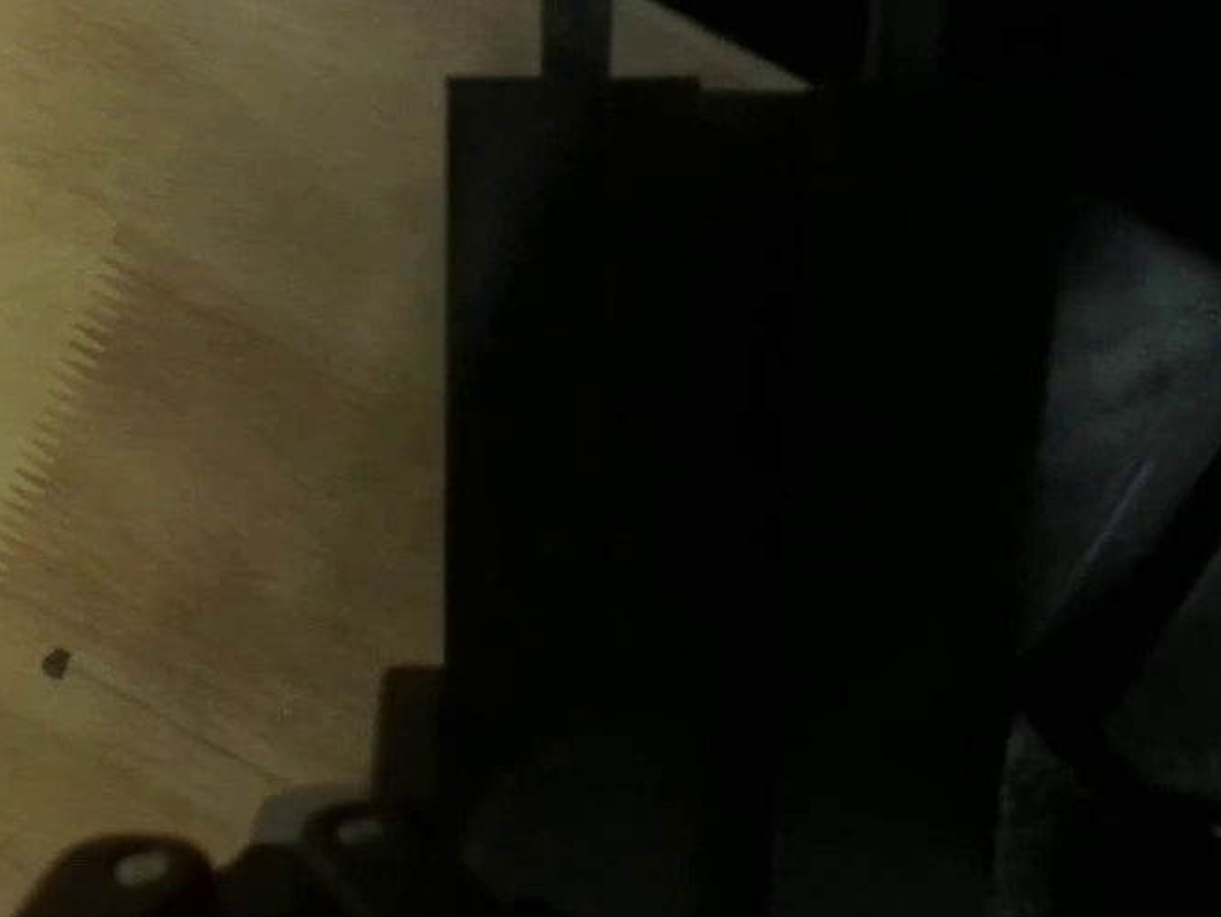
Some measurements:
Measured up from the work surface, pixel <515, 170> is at 8.8 centimetres.
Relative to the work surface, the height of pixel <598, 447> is 8.6 centimetres.
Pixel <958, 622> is 8.2 centimetres above the work surface.
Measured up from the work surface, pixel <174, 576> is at 0.0 centimetres.
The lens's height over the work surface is 23.1 centimetres.
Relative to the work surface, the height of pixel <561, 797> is 8.6 centimetres.
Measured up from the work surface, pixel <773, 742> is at 8.3 centimetres.
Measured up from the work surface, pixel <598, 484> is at 8.6 centimetres.
